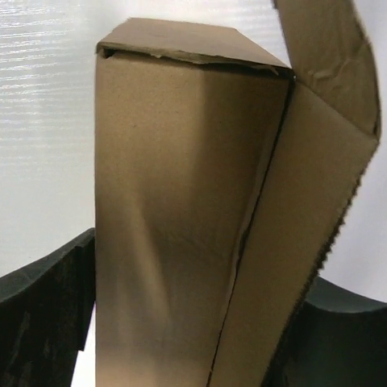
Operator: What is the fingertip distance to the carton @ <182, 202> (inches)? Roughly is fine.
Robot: Approximately 2 in.
